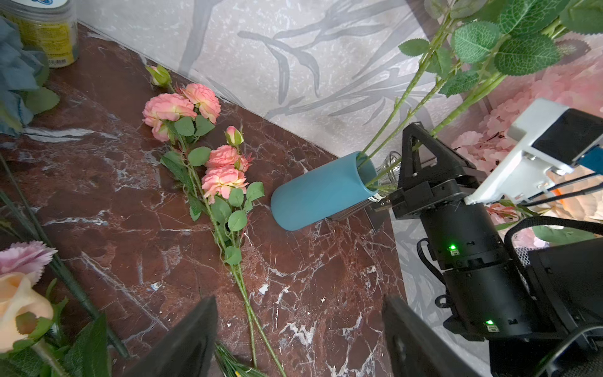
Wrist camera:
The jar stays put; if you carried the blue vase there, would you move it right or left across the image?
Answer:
left
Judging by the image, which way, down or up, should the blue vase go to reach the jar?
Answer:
up
